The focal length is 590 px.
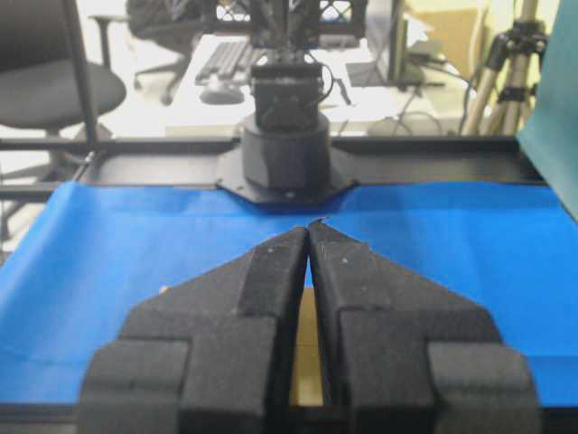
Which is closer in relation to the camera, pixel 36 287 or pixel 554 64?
pixel 36 287

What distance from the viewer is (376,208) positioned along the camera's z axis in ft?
2.50

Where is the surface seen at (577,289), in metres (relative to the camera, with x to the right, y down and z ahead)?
(0.304, 0.067, 0.611)

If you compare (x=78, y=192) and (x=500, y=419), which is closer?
(x=500, y=419)

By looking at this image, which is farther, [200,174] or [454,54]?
[454,54]

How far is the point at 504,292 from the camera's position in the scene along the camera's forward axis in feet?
2.00

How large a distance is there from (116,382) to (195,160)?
0.86 metres

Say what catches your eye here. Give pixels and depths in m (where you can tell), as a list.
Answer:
- keyboard [226,58]
- black swivel office chair [63,87]
- black metal rail [433,155]: 0.912 m

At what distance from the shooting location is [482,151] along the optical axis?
92.6 cm

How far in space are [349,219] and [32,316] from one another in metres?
0.38

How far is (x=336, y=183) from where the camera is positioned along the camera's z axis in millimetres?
801

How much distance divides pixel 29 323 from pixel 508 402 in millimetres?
592

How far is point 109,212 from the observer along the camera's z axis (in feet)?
2.57

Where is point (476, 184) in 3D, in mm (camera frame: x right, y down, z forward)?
(263, -56, 810)

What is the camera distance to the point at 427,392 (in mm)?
78

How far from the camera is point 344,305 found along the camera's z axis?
9.8 centimetres

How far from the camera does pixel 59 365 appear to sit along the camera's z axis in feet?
1.76

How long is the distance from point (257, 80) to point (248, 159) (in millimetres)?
108
